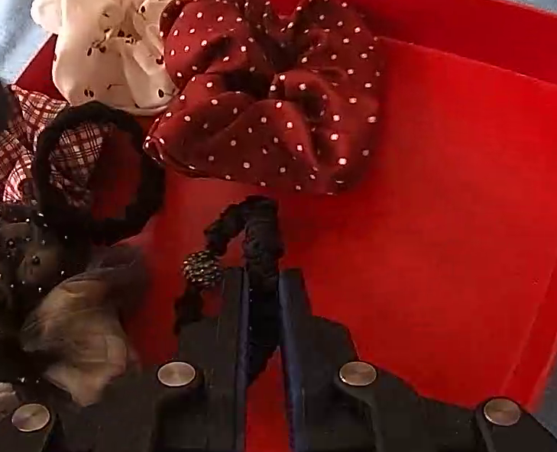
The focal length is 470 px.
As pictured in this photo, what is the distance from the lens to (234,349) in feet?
0.305

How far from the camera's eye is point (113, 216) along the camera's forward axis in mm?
174

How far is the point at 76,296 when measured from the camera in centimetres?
13.8

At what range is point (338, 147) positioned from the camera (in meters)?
0.126

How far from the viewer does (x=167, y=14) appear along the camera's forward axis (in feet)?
0.503

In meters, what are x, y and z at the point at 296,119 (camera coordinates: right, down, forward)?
(0.005, -0.031, 0.133)

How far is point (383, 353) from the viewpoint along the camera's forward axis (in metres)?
0.135

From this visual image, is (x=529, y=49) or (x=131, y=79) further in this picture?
(x=131, y=79)

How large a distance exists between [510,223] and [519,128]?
0.114 ft

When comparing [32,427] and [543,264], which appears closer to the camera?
[32,427]

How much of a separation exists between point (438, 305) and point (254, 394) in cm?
6.3

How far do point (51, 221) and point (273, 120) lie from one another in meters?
0.086

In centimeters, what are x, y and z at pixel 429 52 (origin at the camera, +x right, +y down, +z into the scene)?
(5.9, -6.5, 16.4)

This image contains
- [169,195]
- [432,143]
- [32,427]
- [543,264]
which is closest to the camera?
[32,427]

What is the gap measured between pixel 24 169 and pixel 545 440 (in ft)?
0.601

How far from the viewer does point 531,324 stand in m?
0.123

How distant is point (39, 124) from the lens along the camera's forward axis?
6.86 inches

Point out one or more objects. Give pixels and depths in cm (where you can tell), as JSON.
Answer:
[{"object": "dark braided hair band", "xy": [250, 233]}, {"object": "maroon dotted scrunchie", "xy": [264, 98], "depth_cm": 14.3}, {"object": "red tray", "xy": [493, 227], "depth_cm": 13.7}, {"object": "white spotted scrunchie", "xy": [111, 37], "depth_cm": 16.8}]
